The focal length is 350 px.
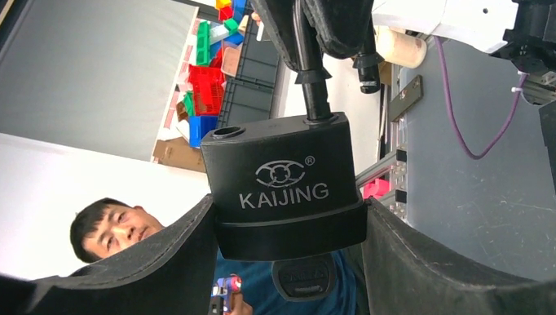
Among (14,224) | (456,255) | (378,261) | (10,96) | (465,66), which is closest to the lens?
(456,255)

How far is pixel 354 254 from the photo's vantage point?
1.118 metres

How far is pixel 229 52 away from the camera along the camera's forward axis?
8.404 feet

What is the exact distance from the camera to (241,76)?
8.255 feet

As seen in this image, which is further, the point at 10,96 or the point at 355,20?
the point at 10,96

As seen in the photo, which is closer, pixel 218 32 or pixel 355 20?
pixel 355 20

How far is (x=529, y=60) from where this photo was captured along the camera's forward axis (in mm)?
433

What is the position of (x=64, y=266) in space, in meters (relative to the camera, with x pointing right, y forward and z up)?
(-1.245, 2.123, -0.636)

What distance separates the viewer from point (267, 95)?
2.507 metres

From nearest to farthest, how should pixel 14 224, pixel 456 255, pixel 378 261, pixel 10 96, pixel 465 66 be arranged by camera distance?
1. pixel 456 255
2. pixel 378 261
3. pixel 465 66
4. pixel 14 224
5. pixel 10 96

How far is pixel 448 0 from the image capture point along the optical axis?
1.382 feet

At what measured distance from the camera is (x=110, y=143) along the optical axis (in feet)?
8.067

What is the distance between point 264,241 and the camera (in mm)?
128

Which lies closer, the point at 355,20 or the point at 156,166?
the point at 355,20

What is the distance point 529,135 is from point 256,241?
566mm

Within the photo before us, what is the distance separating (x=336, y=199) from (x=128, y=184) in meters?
2.414

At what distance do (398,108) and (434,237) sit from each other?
39.4cm

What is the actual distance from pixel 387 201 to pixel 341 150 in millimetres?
835

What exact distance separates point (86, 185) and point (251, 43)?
58.06 inches

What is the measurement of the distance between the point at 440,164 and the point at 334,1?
0.717m

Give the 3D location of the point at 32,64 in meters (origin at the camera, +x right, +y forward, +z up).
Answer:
(-1.699, 2.507, 0.641)

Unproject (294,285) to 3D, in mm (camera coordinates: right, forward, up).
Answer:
(7, 138, -50)

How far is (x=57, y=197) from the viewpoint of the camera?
2.218 m
